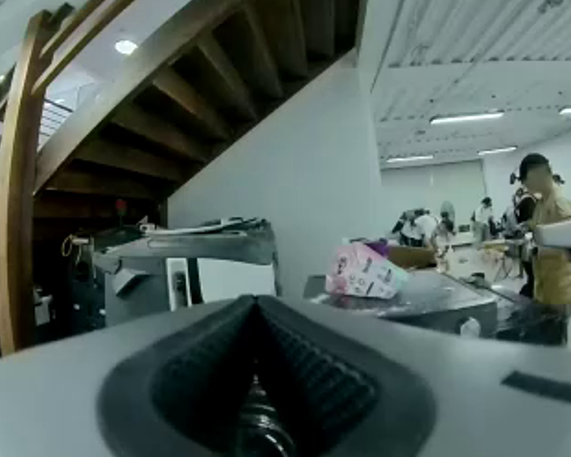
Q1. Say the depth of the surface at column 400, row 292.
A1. 97.4 cm

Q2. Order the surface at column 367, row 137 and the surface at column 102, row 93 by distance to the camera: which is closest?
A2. the surface at column 102, row 93

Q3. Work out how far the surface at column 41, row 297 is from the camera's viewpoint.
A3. 135.8 cm

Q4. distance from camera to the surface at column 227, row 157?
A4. 215.8 cm

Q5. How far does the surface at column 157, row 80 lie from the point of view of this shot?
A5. 102.5 cm

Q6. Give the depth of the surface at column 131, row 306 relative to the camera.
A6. 92.0 cm

